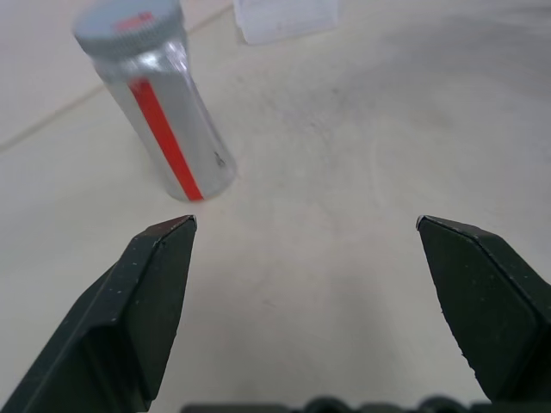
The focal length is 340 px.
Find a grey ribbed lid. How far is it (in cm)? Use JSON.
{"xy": [117, 29], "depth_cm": 14.1}
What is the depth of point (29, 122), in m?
0.29
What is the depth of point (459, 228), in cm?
8.4
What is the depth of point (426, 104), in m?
0.24
